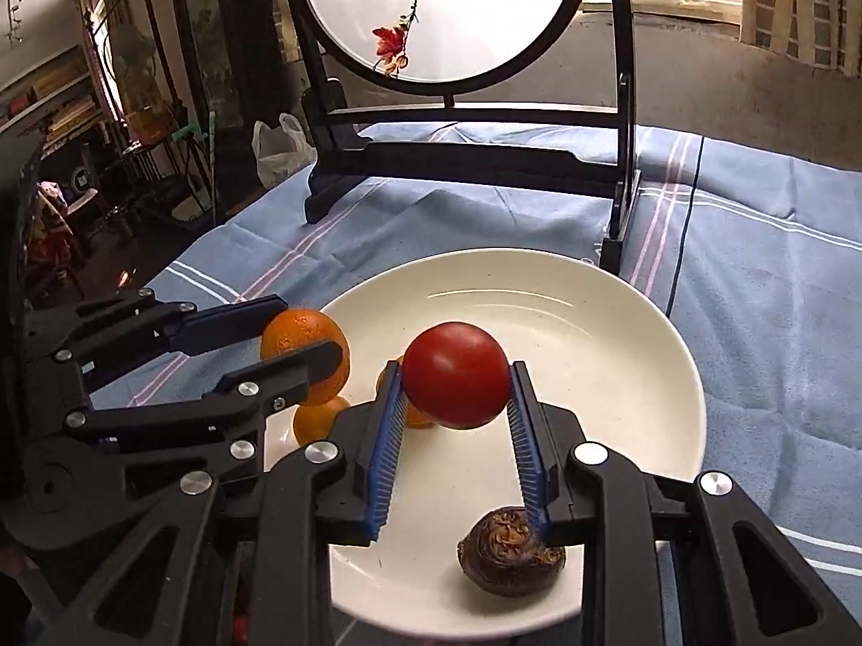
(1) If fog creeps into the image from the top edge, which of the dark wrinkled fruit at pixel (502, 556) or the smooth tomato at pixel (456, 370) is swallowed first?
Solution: The smooth tomato
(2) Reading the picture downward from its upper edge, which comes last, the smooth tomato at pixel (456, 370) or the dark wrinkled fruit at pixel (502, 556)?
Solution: The dark wrinkled fruit
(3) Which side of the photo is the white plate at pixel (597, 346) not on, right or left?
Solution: Left
